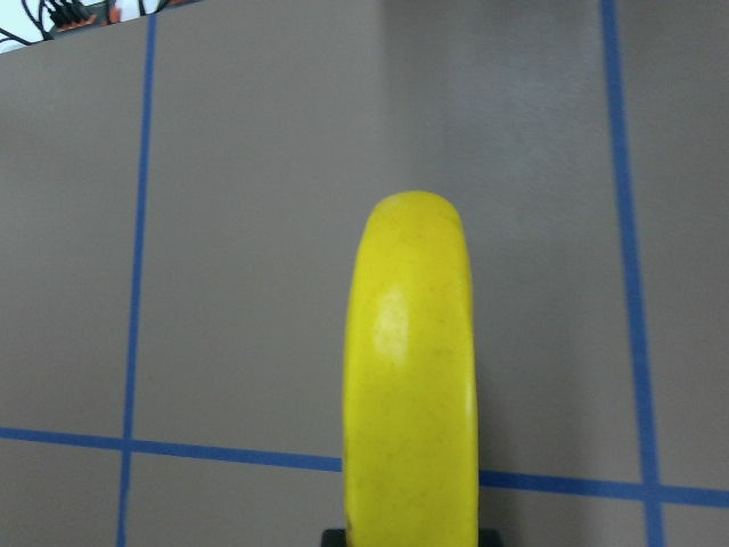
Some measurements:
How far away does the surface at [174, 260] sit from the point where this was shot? 462 mm
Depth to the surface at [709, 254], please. 326 mm
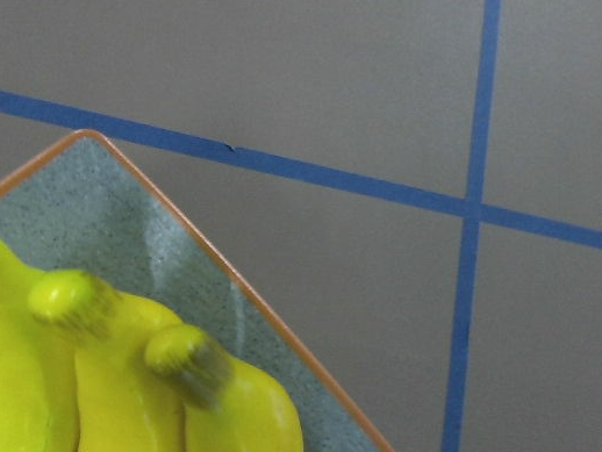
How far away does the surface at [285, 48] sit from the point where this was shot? 295 mm
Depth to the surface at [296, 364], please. 210 mm
